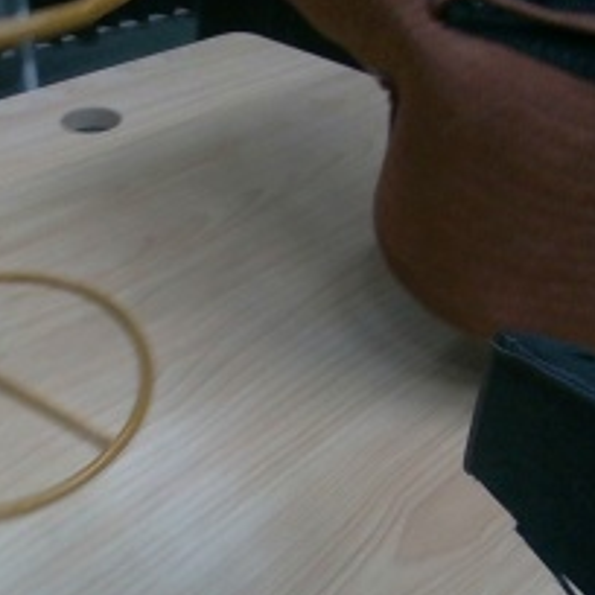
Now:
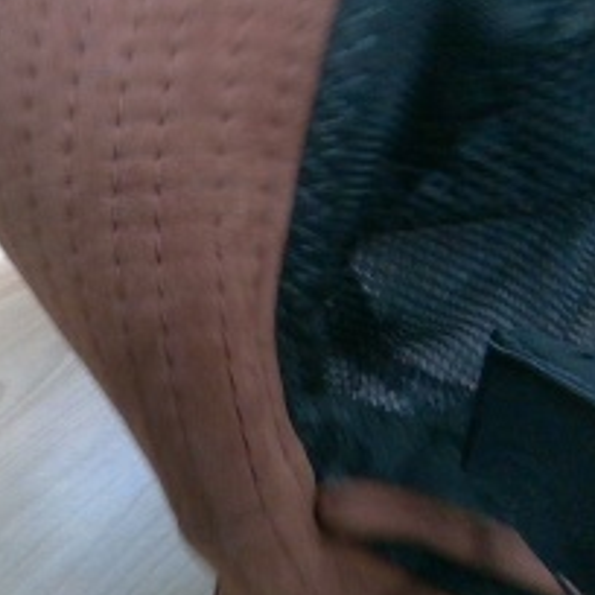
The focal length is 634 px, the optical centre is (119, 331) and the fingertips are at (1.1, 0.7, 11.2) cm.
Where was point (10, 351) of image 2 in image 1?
[212, 196]
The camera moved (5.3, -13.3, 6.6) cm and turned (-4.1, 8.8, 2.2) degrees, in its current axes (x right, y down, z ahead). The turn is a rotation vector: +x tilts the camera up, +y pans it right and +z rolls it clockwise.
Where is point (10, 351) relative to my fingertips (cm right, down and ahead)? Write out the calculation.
Match in image 1: (212, 196)
Lens distortion: small
Without the rotation = (212, 196) rotated by (4.1, -8.8, -2.2) degrees = (109, 148)
Parallax in y = 148 - 351 = -203 px
Pixels from centre = 148 - 331 = -183 px
Depth = (focal length · move down - pixels from centre · move ahead) / parallax = (634 · (-13.3) - (-183) · 6.6) / (-203) = (-8432.2 - (-1207.8)) / (-203) = -7224.4 / (-203) = 35.6 cm
Right of the camera = (x - centre x) · depth / focal length = (10 - 119) · 35.6 / 634 = -6.1 cm
Down from the camera = (y - centre y) · depth / focal length = (351 - 331) · 35.6 / 634 = 1.1 cm
Offset = (right, down, depth) - fingertips = (-6.1, 1.1, 35.6) - (1.1, 0.7, 11.2) = (-7.2, 0.4, 24.4) cm
Would the fingertips close on that exact spot? no
